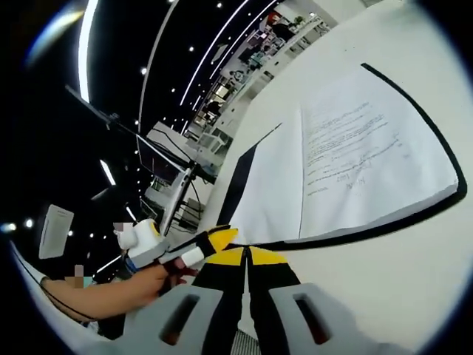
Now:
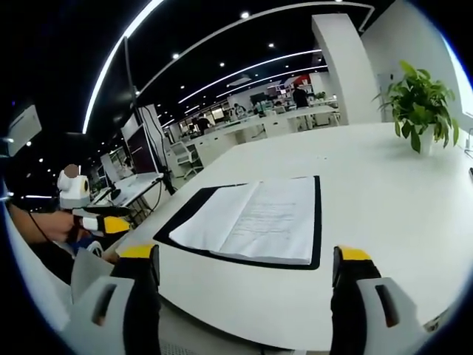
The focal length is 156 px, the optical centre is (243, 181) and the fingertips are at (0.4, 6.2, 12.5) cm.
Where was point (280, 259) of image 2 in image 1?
[416, 204]
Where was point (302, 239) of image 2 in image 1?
[430, 150]
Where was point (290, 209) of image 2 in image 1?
[370, 111]
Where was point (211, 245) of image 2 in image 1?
[284, 231]
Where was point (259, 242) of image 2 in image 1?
[363, 187]
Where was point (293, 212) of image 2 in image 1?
[377, 113]
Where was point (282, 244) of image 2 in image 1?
[405, 170]
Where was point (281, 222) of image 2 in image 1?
[373, 134]
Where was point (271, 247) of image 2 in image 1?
[389, 185]
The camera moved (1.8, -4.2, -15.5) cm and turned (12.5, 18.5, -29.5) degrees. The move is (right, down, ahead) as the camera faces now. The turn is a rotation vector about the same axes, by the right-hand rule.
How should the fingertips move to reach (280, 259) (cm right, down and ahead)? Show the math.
Same point in image 1: (416, 204)
Lens distortion: too large to triangulate
Depth by eye: about 23.9 cm
Right of the camera: about 6.4 cm
Down from the camera: about 13.4 cm
From the fingertips = (right, down, depth) - fingertips = (6.4, 13.4, 23.9) - (0.4, 6.2, 12.5) = (6.0, 7.2, 11.4) cm
Between the fingers? no
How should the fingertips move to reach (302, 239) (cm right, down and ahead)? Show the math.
Same point in image 1: (430, 150)
Lens distortion: too large to triangulate
Depth by eye: about 25.8 cm
Right of the camera: about 10.9 cm
Down from the camera: about 10.8 cm
From the fingertips = (right, down, depth) - fingertips = (10.9, 10.8, 25.8) - (0.4, 6.2, 12.5) = (10.5, 4.6, 13.3) cm
Between the fingers? no
